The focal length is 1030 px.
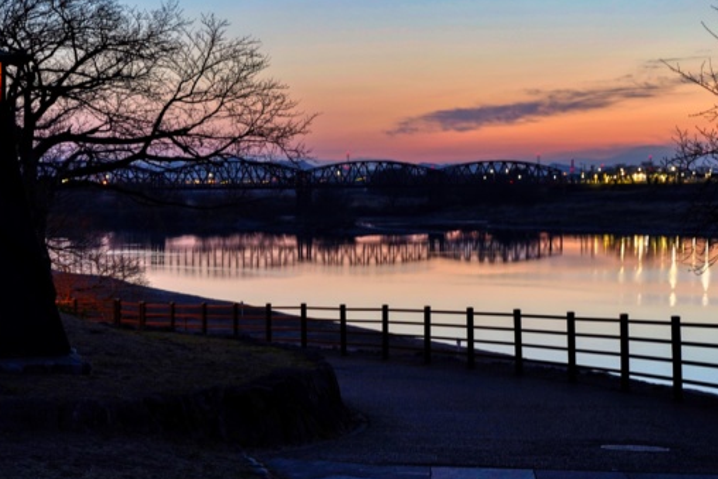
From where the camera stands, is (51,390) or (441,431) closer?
(51,390)

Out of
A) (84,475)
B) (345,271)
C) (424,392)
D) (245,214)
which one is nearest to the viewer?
(84,475)

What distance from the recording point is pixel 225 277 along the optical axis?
6228 cm

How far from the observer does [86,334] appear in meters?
15.4

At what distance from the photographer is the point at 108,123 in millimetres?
19811

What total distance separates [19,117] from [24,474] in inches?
547

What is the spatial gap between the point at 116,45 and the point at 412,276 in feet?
143

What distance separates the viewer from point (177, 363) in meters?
13.1

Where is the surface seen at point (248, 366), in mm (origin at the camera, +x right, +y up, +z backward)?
(-1428, -1636, -13298)

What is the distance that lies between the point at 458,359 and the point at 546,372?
2.52m

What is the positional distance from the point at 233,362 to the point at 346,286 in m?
41.9

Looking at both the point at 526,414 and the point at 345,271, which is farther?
the point at 345,271

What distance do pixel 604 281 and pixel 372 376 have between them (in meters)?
40.6

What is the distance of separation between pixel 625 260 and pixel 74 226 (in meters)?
48.5

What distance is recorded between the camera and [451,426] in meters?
12.3

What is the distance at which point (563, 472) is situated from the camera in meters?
8.70

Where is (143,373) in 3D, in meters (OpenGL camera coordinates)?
(-2.50, -1.56, -11.98)

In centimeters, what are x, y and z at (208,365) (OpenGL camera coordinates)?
(-193, -161, -1324)

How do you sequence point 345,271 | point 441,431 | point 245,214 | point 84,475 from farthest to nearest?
point 345,271, point 245,214, point 441,431, point 84,475

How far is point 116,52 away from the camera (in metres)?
19.6

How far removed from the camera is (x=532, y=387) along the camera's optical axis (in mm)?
16580

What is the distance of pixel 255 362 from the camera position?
13.9 m

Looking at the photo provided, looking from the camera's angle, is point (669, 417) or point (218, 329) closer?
point (669, 417)
